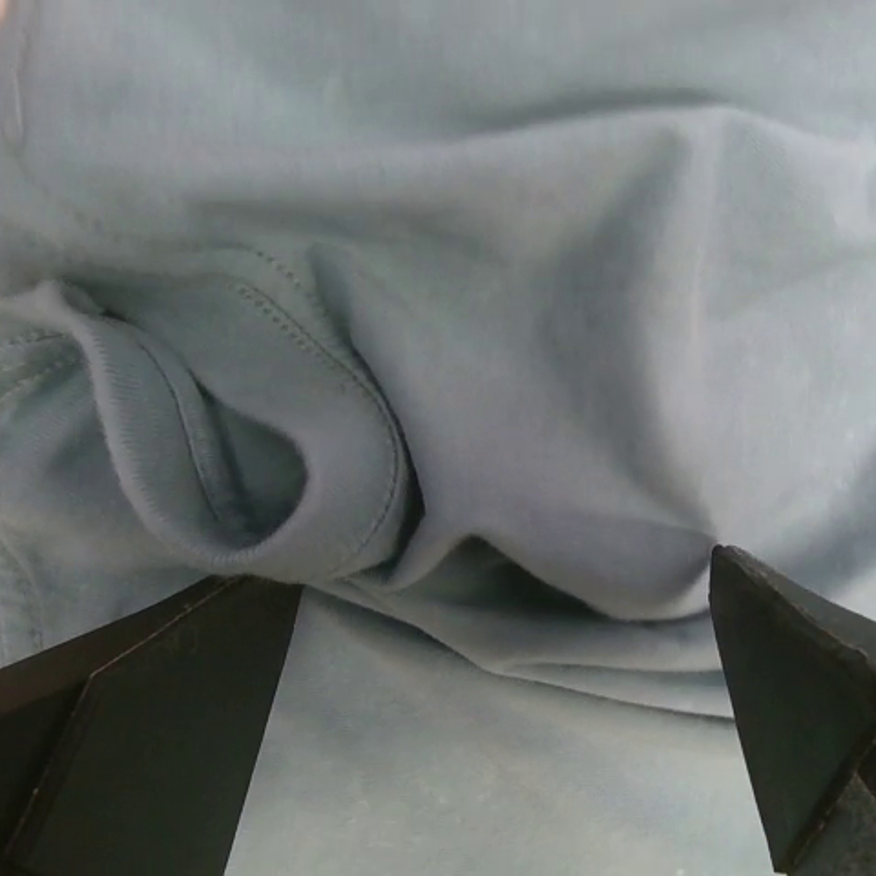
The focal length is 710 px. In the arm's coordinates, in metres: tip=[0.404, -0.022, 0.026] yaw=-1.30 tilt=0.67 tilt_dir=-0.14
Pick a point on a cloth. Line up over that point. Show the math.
Cloth: at (448, 314)
Where the gripper would land: (495, 554)
Error right in the picture ~ -0.010 m
Error up in the picture ~ 0.050 m
Picture right, in the arm's axes = (cos(yaw), sin(yaw)) = (cos(-1.30), sin(-1.30)) = (0.267, -0.964)
Picture up, in the arm's axes = (-sin(yaw), cos(yaw)) = (0.964, 0.267)
Move = error right * picture right + error up * picture up = -0.010 * (0.267, -0.964) + 0.050 * (0.964, 0.267) = (0.046, 0.023) m
Target = tip + move = (0.404, -0.022) + (0.046, 0.023) = (0.450, 0.001) m
Distance to move = sqrt(0.046**2 + 0.023**2) = 0.051 m
Already lined up (within 0.02 m)? 0.051 >= 0.02, so no
